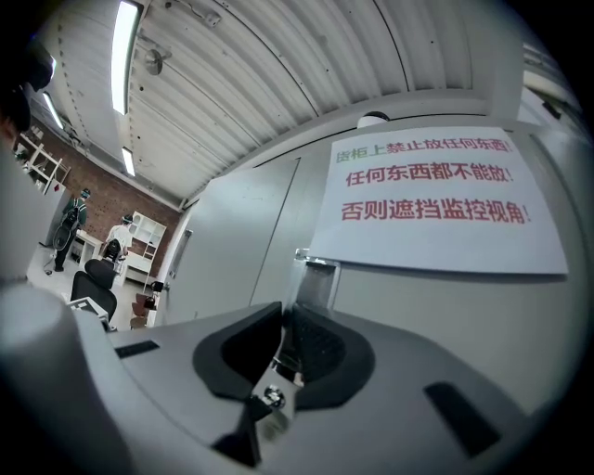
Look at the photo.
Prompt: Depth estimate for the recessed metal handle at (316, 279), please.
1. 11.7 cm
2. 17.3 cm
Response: 1

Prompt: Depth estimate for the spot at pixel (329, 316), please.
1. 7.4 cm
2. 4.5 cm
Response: 1

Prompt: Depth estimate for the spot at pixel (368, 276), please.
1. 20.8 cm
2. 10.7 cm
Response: 2

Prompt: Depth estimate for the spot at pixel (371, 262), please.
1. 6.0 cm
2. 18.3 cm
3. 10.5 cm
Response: 3

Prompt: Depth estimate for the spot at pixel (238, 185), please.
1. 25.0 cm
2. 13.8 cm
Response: 1

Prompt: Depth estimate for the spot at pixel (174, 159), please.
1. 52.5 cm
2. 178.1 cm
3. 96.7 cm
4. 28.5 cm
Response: 2

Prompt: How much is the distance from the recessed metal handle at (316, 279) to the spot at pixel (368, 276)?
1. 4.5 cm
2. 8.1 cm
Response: 1

